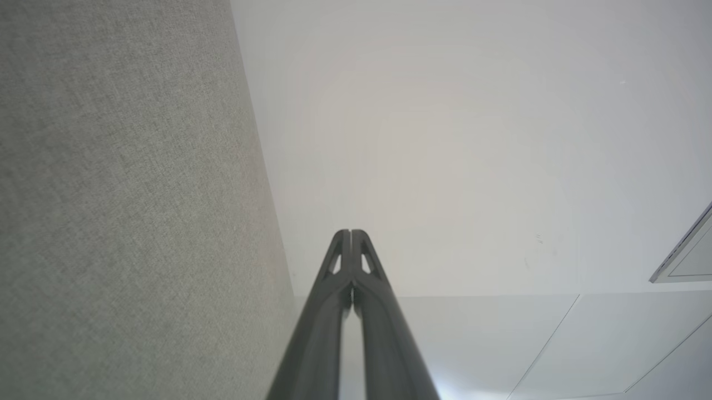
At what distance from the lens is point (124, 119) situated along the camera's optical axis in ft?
0.50

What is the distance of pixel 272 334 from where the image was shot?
0.36 m

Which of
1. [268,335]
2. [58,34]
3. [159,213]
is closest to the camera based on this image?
[58,34]

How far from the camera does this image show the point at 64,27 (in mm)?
118

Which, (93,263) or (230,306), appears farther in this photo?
(230,306)

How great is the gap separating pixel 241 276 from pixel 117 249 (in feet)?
0.48

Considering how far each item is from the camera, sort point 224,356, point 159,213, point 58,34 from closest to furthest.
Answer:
point 58,34, point 159,213, point 224,356

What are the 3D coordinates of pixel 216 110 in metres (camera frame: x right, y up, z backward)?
(-0.127, 0.076, -0.248)

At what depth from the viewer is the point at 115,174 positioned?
0.481 feet

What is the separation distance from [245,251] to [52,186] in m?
0.19

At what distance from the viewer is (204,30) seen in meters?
0.23

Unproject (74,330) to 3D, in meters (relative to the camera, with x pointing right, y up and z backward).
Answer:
(-0.137, -0.068, -0.125)

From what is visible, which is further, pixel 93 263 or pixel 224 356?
pixel 224 356

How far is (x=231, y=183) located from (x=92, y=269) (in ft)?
0.48

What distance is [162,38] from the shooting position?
7.17 inches

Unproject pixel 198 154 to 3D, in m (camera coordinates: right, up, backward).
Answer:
(-0.127, 0.031, -0.220)

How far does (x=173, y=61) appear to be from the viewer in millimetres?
194

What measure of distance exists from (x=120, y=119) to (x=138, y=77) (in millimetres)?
32

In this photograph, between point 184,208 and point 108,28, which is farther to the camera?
point 184,208

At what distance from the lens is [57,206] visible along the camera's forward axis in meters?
0.12

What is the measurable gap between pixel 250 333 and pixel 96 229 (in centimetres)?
21.7

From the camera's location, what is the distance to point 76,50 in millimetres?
125

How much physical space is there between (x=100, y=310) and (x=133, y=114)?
0.11m
